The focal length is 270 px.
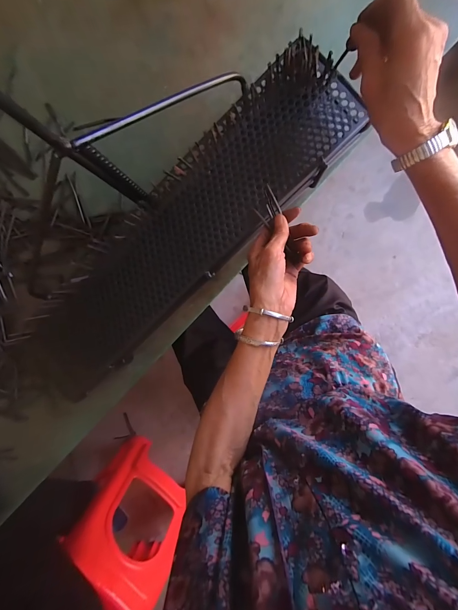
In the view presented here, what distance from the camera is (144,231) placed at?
402 mm

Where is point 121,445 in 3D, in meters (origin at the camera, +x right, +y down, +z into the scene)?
(-0.460, 0.602, 1.164)

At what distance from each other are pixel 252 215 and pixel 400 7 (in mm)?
229

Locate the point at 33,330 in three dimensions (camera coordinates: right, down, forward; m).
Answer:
(-0.311, 0.041, 0.433)

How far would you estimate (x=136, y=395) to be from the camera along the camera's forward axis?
1172mm

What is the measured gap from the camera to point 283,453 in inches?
12.23

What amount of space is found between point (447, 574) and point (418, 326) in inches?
42.41

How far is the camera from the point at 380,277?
3.395 feet

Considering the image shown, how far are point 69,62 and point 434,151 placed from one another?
1.894ft

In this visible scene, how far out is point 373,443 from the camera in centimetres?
25.5

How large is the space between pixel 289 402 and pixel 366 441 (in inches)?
5.59

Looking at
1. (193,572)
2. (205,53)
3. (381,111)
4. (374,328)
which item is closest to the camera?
(193,572)

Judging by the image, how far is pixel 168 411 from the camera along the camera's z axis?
1.221 m

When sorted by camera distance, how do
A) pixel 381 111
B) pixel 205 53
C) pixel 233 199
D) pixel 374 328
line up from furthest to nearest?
pixel 374 328
pixel 205 53
pixel 233 199
pixel 381 111

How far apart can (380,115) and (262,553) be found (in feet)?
1.390

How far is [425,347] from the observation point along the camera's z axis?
40.83 inches

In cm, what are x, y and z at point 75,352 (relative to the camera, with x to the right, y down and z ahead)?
(-25.2, 7.8, 44.6)

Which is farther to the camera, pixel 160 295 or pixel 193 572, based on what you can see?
pixel 160 295

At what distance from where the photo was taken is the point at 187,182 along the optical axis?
1.276 ft

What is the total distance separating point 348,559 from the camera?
0.180 meters

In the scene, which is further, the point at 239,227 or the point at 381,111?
the point at 239,227

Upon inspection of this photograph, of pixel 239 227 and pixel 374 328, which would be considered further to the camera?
pixel 374 328

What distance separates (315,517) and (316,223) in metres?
0.972
